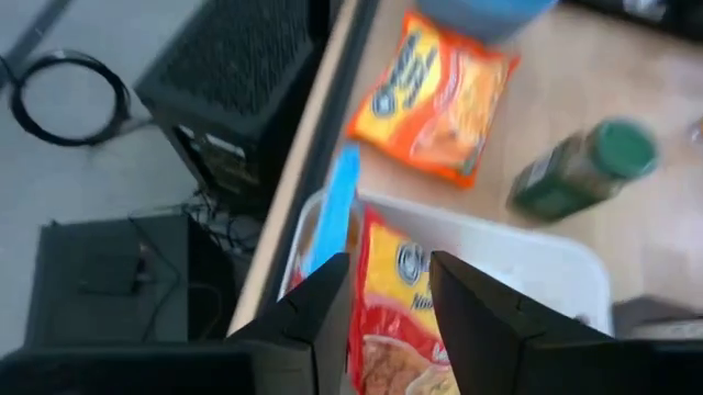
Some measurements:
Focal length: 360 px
From where the picture was taken, the spot at pixel (410, 91) is about 30.9 centimeters away.
The camera sees the spot at pixel (69, 104) at a depth of 114.6 centimeters.
From the viewpoint of this photo, the spot at pixel (224, 258) is 80.0 centimeters away.
From the lens, the spot at pixel (505, 245) is about 23.5 centimeters away.
The actual distance between the spot at pixel (505, 245) and the spot at pixel (148, 209) is close to 112.0 centimeters.
